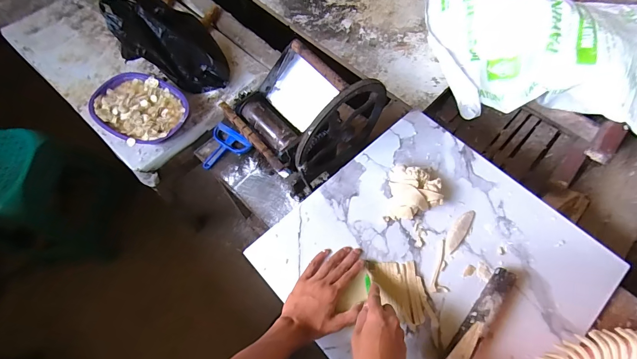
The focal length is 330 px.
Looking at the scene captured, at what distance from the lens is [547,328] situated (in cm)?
54.4

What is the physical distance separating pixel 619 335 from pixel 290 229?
0.514 m

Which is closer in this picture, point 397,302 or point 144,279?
point 397,302

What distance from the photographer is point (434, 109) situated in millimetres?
1190

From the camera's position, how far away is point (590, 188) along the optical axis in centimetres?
106.4

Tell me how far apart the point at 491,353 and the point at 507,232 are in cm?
21.7

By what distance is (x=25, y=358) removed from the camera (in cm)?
129.3

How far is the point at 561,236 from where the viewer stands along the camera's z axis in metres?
0.611

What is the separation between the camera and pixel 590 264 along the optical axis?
0.583m

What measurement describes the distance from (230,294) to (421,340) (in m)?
1.383

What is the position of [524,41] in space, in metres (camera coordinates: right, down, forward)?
(0.595, -0.396, 0.938)

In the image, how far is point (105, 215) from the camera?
1511 mm

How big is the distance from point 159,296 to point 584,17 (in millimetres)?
1988

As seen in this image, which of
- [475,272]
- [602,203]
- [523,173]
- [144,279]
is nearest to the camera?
[475,272]

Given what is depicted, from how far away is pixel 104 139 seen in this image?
104.1cm

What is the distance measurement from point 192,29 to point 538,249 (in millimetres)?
1070

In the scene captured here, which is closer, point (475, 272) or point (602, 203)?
point (475, 272)

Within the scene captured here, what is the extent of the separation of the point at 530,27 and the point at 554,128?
0.447 meters

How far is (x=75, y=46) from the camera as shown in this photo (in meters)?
1.216

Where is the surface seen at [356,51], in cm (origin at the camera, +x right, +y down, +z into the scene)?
(13.2, -44.5, 113.0)

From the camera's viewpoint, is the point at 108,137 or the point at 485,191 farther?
the point at 108,137

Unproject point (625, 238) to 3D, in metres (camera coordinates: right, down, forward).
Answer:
(0.795, 0.154, 0.842)

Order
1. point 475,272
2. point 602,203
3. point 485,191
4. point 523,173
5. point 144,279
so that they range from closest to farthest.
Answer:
point 475,272 < point 485,191 < point 602,203 < point 523,173 < point 144,279
